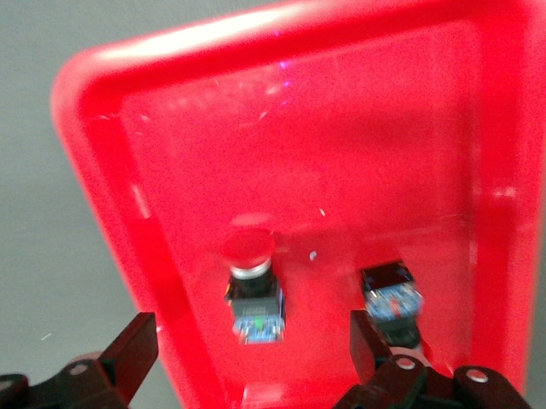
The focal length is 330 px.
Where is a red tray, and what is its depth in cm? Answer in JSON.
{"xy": [370, 131], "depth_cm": 20.6}
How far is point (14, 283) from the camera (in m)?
0.27
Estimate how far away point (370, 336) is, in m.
0.12
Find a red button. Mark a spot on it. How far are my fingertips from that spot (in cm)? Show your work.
Where the fingertips would meet: at (254, 333), depth ≈ 16.4 cm
Red button: at (249, 247), depth ≈ 23.9 cm
Forward = object depth - fingertip depth = 23.9 - 16.4 = 7.5 cm
Right of the fingertips ≈ -0.8 cm
Down from the fingertips ≈ -3.4 cm
Distance = √(forward² + right² + down²) = √(7.5² + (-0.8)² + (-3.4)²) = 8.3 cm
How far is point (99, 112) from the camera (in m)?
0.20
